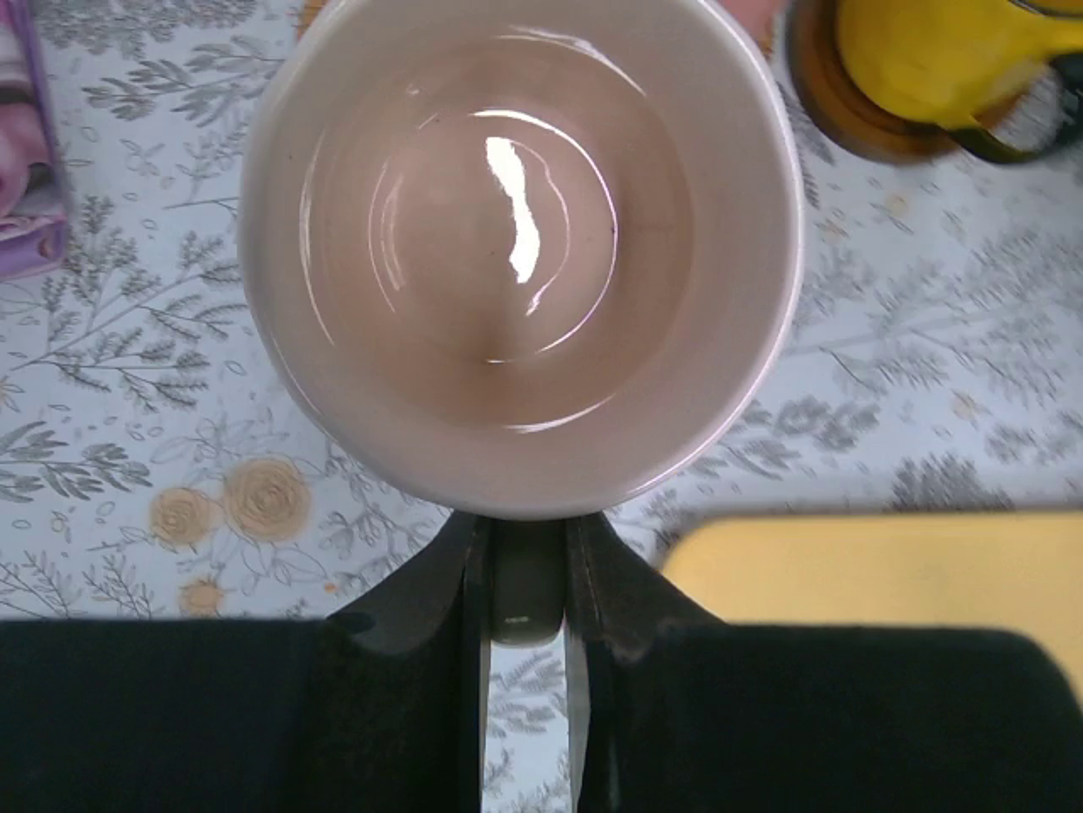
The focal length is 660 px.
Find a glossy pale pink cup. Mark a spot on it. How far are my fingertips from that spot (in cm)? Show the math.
Where the fingertips would meet: at (529, 498), depth ≈ 14.9 cm
Glossy pale pink cup: at (449, 373), depth ≈ 13.1 cm
Ahead = object depth - fingertip depth = 13.1 - 14.9 = -1.8 cm
Right of the fingertips ≈ -1.5 cm
Down from the fingertips ≈ -2.7 cm
Distance = √(ahead² + right² + down²) = √((-1.8)² + (-1.5)² + (-2.7)²) = 3.6 cm
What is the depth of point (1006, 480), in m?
0.30
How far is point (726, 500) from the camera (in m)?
0.30
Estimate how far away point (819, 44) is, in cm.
28.6
